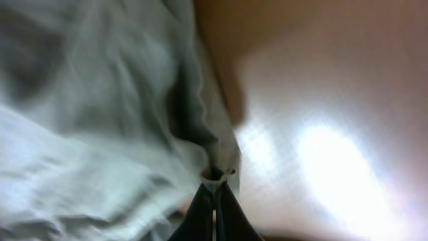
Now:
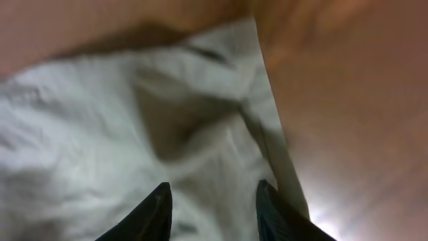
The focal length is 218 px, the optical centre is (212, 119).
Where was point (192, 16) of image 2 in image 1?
out of view
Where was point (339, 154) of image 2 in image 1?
[361, 60]
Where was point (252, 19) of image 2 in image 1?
out of view
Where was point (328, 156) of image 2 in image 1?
[341, 66]
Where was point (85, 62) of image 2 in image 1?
out of view
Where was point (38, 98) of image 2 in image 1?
out of view
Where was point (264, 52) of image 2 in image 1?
out of view
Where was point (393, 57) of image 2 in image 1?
out of view
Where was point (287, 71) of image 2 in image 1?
out of view
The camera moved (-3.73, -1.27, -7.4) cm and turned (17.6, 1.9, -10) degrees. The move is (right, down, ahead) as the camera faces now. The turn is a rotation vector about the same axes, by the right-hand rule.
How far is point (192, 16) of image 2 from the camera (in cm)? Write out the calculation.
Same point in image 1: out of view, so can't triangulate
Estimated depth ≈ 21.0 cm
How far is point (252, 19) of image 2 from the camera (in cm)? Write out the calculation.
Same point in image 1: out of view, so can't triangulate
Estimated depth ≈ 19.8 cm
